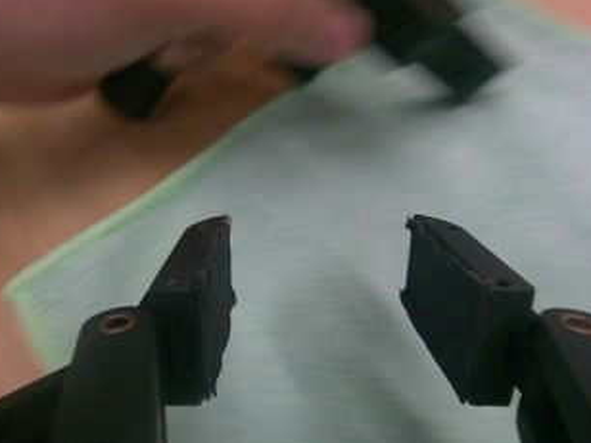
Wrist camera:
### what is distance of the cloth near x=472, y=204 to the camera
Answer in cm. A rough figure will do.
15 centimeters

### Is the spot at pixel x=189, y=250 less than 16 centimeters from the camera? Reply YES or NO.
YES

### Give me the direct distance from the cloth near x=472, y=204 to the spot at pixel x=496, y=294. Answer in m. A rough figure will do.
0.09 meters

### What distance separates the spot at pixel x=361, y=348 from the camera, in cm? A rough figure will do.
13 centimeters

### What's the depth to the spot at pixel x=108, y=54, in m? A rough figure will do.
0.13 meters

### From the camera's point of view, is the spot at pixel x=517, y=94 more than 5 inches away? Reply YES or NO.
YES

